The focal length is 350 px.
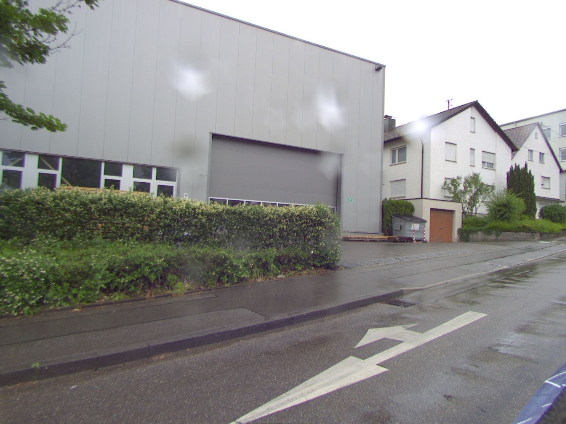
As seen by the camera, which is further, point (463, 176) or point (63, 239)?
point (463, 176)

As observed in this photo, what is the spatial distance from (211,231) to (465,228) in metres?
21.2

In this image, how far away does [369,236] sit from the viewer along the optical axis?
21.5 meters

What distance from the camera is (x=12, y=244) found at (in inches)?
248

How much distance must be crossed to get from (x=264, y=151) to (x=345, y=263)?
10.7 meters

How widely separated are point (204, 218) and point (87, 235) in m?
2.31

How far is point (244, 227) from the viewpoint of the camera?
803 cm

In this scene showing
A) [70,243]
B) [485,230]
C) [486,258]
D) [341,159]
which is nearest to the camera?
[70,243]

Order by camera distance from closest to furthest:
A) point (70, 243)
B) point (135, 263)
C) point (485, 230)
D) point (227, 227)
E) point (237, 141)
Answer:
point (135, 263) → point (70, 243) → point (227, 227) → point (237, 141) → point (485, 230)

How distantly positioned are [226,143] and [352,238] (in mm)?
8560

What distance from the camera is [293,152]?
788 inches

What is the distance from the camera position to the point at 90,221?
6839mm

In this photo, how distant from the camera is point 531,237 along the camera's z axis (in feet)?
69.4

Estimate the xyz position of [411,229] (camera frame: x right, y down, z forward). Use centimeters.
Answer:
(768, 100, 2127)

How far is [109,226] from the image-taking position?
278 inches

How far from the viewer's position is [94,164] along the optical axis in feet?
49.7

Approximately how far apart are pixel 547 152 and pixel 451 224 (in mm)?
27197

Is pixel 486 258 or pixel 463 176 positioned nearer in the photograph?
pixel 486 258

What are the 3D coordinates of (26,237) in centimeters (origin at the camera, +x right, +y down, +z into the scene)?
(-501, 48, 674)

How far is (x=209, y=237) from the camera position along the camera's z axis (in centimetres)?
803

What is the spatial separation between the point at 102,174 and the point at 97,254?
1065cm

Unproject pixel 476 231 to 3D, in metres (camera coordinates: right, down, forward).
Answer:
(12.73, 1.21, 23.45)

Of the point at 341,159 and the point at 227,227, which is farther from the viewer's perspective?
the point at 341,159
